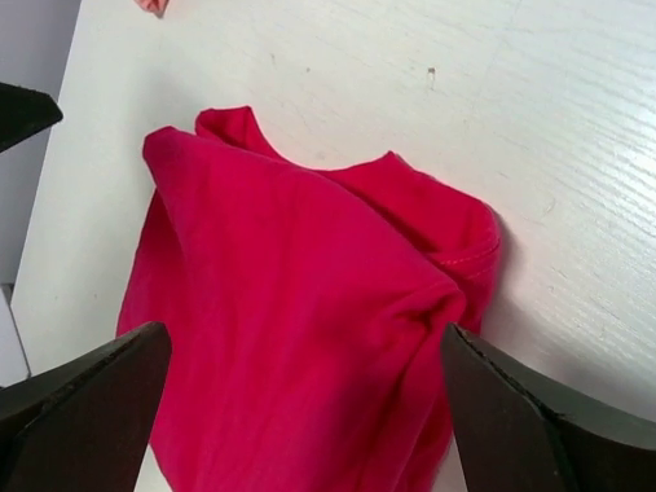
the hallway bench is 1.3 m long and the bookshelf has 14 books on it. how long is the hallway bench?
the hallway bench is 1.3 m long.

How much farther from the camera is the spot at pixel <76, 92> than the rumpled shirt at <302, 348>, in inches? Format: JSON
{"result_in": 13.8}

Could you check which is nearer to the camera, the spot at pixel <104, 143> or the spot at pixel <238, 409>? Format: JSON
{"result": "spot at pixel <238, 409>"}

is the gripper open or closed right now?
it's open

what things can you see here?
there's a crumpled red piece of fabric on a whitish surface, dark gripper jaws, a bit of something black at the left and a small pinkish-red thing at the top edge.

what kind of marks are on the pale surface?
small scuffs and scratches

